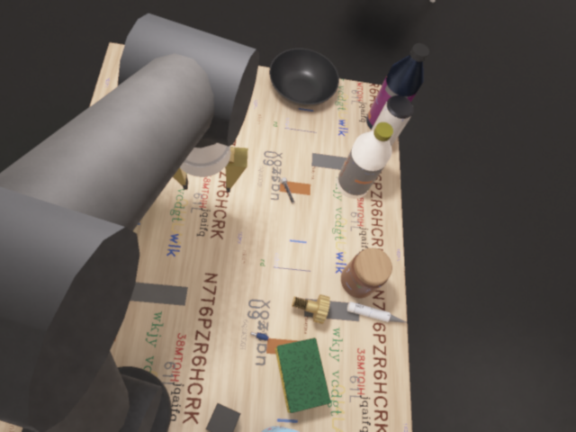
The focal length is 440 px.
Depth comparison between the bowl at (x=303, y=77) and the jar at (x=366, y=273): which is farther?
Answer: the bowl
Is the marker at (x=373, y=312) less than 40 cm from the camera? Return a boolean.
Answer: false
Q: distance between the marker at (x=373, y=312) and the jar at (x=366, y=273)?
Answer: 10 cm
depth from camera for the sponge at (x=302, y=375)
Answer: 69 cm
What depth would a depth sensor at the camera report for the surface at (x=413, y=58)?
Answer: 77 cm
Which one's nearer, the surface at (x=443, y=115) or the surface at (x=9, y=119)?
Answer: the surface at (x=9, y=119)
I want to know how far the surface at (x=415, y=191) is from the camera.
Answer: 166 cm
